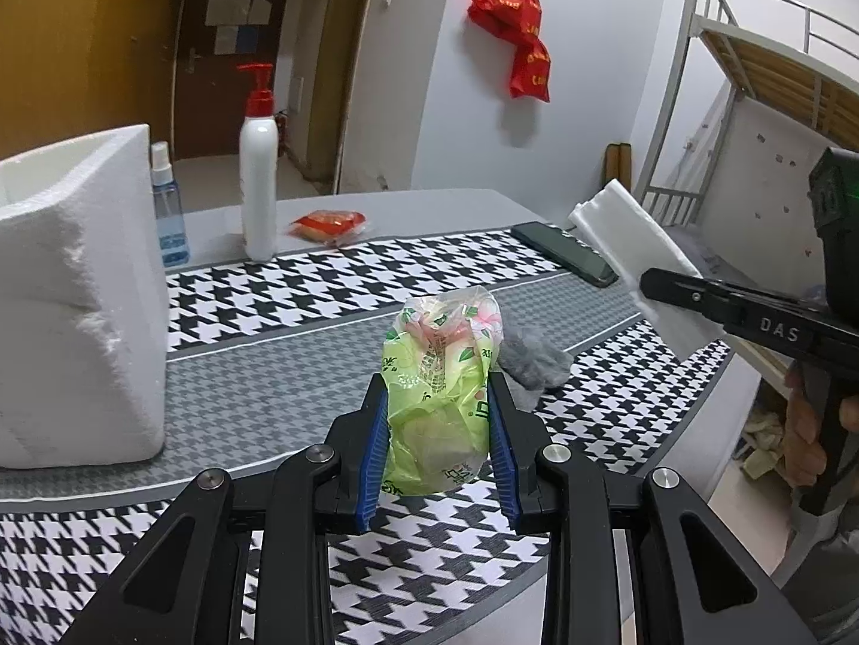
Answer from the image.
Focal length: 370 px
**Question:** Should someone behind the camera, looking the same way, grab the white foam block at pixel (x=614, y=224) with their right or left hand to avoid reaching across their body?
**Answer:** right

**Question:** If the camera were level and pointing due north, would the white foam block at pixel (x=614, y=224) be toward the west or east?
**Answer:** east

